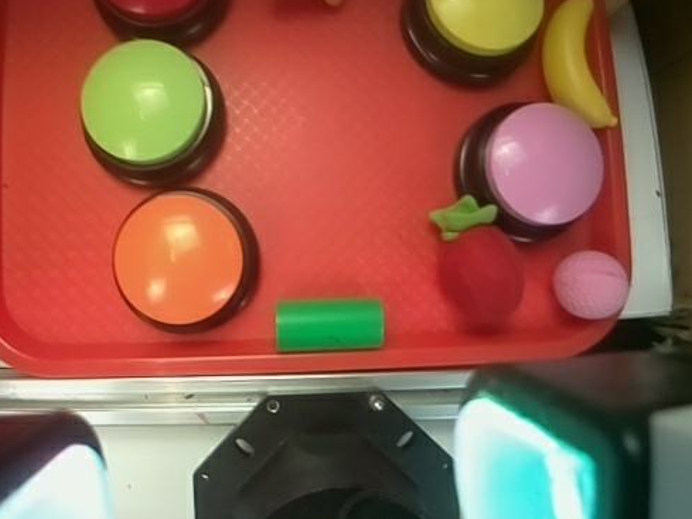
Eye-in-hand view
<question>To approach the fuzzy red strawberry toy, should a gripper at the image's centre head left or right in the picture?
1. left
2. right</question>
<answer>2</answer>
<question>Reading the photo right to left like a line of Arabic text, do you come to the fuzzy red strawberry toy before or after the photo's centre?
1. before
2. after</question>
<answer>1</answer>
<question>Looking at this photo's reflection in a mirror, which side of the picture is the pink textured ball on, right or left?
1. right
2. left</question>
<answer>2</answer>
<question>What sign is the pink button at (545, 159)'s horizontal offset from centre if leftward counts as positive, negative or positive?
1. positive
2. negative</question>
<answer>2</answer>
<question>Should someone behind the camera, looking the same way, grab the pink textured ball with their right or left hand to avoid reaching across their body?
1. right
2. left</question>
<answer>1</answer>
